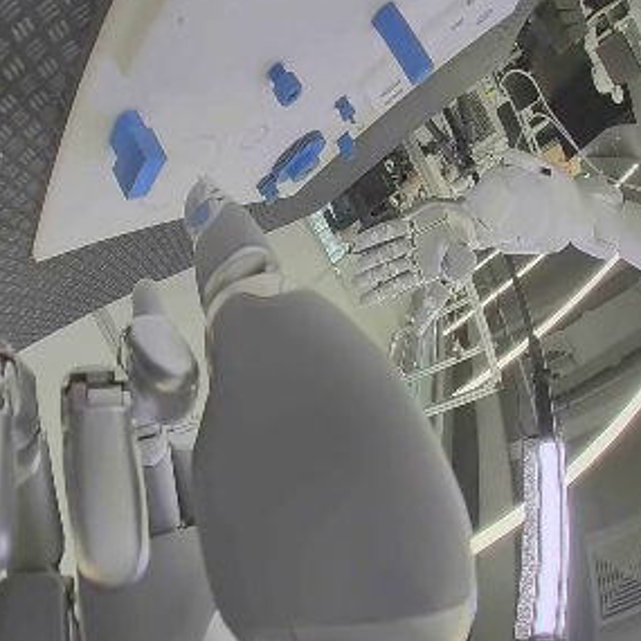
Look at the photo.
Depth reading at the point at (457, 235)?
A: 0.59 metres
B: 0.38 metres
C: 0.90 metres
B

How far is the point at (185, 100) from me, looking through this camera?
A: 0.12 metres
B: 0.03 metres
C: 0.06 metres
A

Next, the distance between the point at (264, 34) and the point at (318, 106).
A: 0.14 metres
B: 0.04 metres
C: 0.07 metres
A

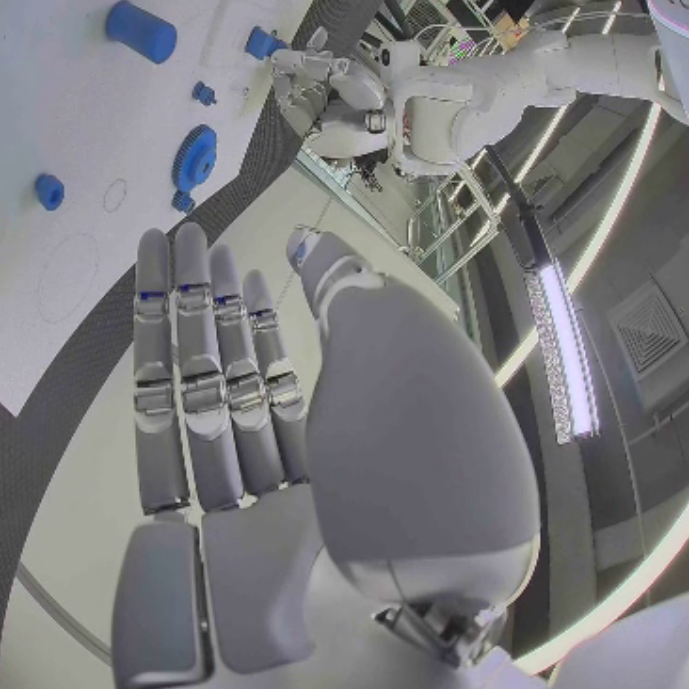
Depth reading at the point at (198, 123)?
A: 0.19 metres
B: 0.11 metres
A

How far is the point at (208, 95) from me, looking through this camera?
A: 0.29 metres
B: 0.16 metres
B

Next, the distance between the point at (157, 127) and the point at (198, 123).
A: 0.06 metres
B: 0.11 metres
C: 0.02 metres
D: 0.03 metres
A

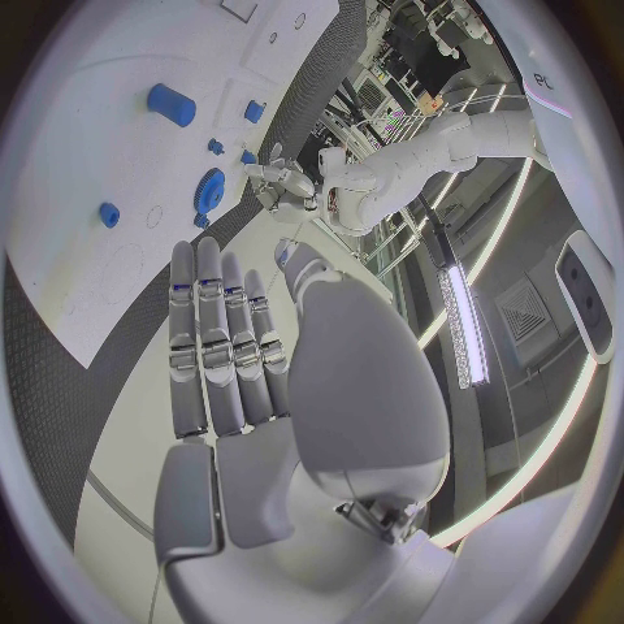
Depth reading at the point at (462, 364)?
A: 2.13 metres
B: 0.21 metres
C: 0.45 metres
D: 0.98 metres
C

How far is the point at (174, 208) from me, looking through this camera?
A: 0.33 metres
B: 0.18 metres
B

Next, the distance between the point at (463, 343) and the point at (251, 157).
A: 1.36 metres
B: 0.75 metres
B

